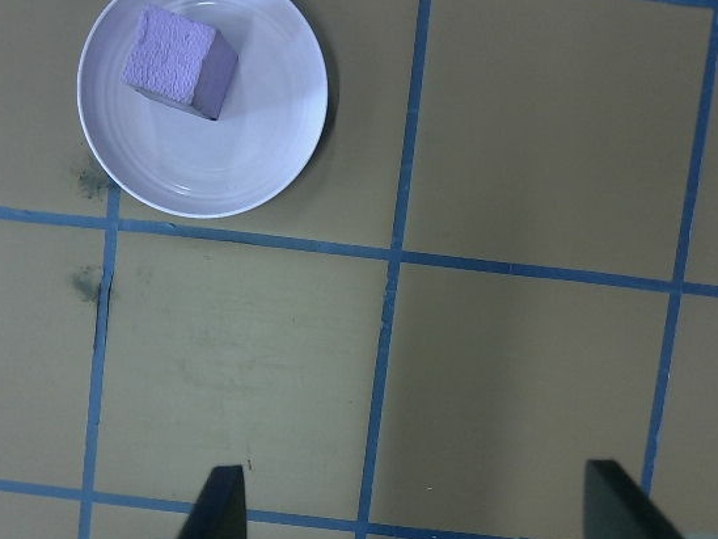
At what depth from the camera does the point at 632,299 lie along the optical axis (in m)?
0.51

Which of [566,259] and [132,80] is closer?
[132,80]

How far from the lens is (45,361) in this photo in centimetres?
52.0

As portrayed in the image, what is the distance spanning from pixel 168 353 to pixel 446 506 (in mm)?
272

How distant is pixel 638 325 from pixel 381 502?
266 millimetres

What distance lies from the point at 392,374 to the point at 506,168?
0.20 meters

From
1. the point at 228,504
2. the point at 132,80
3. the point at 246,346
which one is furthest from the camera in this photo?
the point at 246,346

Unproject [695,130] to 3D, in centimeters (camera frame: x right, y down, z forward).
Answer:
(27.9, -11.5, 49.6)

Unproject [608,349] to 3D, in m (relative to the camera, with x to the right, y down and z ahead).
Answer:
(0.212, 0.068, 0.511)

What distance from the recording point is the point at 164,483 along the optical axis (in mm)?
527

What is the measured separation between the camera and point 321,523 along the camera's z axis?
52.7 cm

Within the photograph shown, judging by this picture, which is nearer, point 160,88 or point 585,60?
point 160,88

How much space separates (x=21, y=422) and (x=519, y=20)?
540 mm

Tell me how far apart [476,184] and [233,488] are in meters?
0.41

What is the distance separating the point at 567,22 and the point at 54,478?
1.902ft

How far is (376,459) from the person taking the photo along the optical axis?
522 millimetres

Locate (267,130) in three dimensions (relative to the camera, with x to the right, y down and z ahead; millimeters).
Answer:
(-75, -114, 498)

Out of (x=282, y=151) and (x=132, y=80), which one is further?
(x=282, y=151)

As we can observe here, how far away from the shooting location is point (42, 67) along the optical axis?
50.0cm

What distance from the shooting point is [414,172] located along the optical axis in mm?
502

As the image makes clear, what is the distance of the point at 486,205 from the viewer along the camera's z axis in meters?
0.50

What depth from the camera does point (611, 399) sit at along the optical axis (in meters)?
0.52

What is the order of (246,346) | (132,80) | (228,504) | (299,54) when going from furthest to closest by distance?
(246,346), (299,54), (132,80), (228,504)
